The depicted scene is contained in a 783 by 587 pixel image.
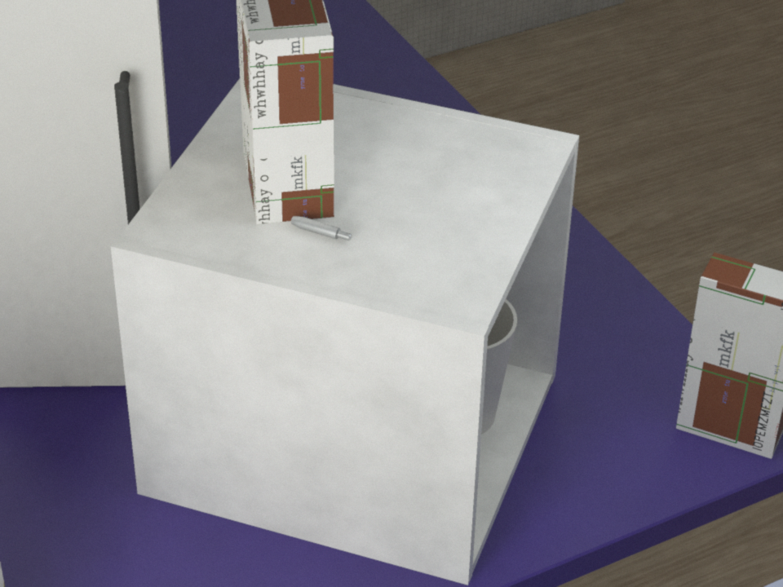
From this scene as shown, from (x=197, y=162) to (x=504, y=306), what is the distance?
11.54 inches

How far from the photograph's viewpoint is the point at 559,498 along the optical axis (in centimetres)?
152.4

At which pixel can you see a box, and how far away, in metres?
(287, 108), 1.309 metres

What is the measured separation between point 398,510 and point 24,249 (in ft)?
1.28

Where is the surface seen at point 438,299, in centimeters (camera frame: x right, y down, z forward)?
(3.4, 0.4, 130.8)

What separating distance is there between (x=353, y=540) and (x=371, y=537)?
1.8cm

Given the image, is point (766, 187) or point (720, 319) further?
point (766, 187)

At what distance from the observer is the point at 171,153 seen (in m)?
1.90

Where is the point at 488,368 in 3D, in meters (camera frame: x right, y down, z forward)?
(0.081, 0.063, 1.502)

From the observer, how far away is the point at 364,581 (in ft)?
4.76

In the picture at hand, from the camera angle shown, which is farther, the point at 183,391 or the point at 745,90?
the point at 745,90

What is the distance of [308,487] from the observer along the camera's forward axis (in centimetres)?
144.2

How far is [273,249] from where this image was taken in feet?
4.43

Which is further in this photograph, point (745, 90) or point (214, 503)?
point (745, 90)

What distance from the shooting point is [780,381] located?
4.945 feet

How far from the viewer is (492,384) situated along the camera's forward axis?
4.995 ft

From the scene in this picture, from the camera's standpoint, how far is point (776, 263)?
3267mm

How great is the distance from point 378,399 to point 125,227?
294mm
